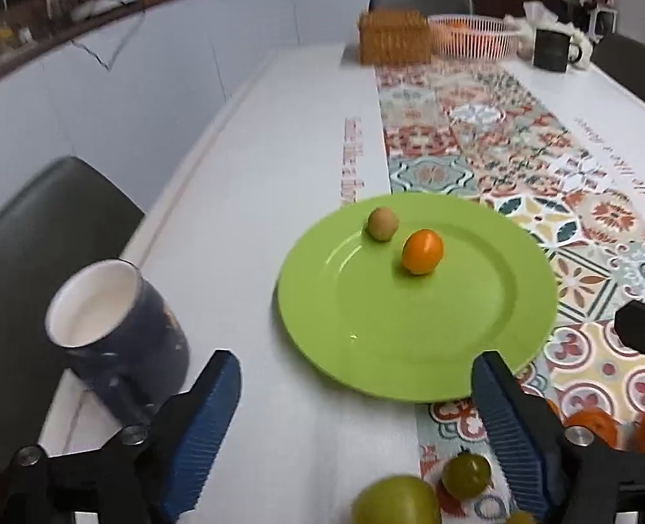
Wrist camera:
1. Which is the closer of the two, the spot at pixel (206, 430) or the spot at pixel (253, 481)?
the spot at pixel (206, 430)
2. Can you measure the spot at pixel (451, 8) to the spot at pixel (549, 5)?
113.8 cm
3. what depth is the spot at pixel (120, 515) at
5.7 cm
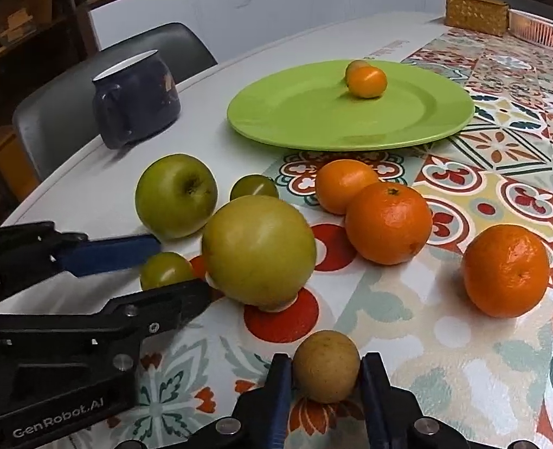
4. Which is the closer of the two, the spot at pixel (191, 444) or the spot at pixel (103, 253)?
the spot at pixel (191, 444)
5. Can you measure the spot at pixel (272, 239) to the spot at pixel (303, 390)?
5.8 cm
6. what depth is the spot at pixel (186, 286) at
14.8 cm
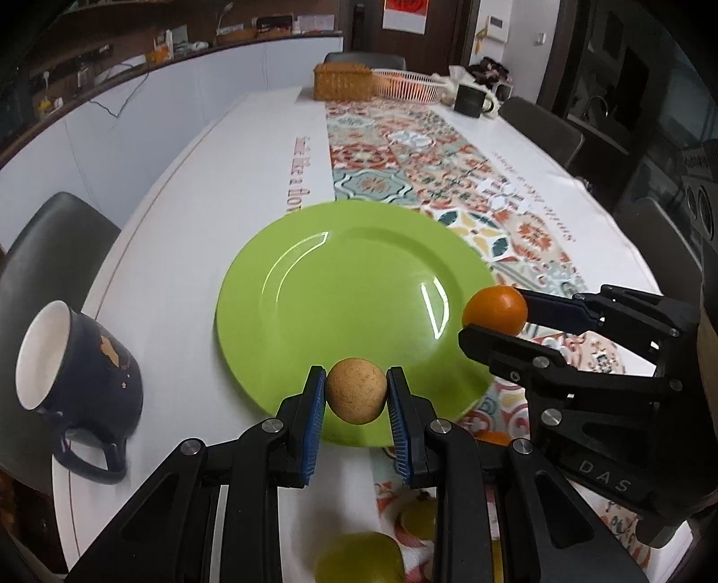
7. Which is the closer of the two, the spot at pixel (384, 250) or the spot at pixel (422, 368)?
the spot at pixel (422, 368)
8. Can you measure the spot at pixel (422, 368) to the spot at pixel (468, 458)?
12.1 cm
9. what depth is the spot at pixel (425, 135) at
45.2 cm
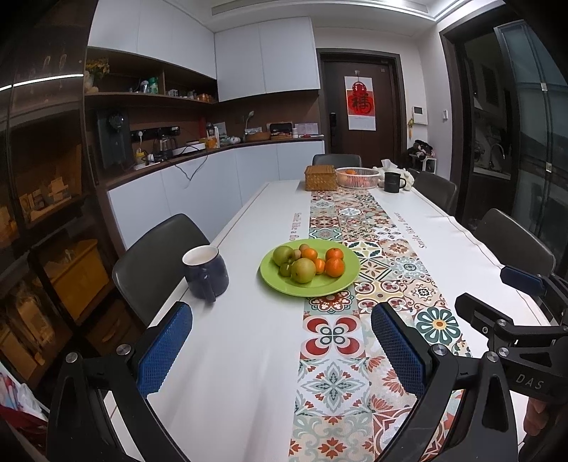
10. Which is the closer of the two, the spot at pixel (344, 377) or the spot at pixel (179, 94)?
the spot at pixel (344, 377)
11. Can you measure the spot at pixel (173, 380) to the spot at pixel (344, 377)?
25.4 cm
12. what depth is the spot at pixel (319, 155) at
152.3 cm
